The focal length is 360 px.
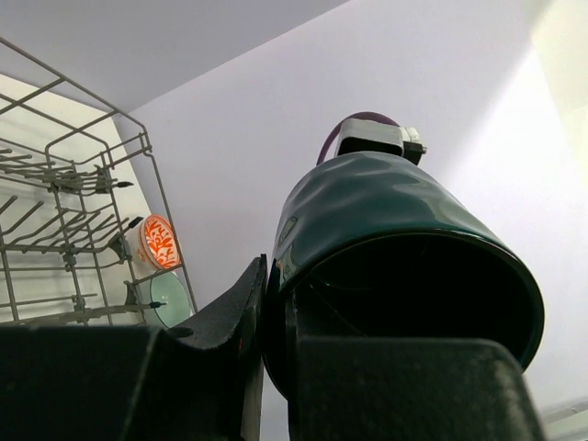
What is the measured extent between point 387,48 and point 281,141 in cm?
29.2

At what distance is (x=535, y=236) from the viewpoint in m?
0.74

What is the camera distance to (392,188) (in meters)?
0.12

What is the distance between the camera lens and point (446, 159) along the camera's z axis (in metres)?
0.75

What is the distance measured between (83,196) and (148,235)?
5.29 inches

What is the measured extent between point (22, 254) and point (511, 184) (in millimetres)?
845

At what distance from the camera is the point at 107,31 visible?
1.803 ft

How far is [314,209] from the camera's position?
0.13 meters

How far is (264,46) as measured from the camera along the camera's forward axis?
0.78m

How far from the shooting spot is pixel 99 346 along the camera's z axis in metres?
0.03

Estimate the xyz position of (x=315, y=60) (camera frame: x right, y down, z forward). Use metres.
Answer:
(0.049, -0.348, 0.766)

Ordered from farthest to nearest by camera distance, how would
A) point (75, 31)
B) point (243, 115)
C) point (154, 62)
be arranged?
point (243, 115) → point (154, 62) → point (75, 31)

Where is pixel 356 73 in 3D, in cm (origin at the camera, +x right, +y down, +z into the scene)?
(13.6, -31.7, 75.7)

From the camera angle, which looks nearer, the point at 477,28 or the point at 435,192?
the point at 435,192

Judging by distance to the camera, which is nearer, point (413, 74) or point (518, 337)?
point (518, 337)

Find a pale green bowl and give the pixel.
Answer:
(170,301)

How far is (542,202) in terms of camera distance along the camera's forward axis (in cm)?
73.3

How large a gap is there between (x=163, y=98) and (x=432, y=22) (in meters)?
0.60
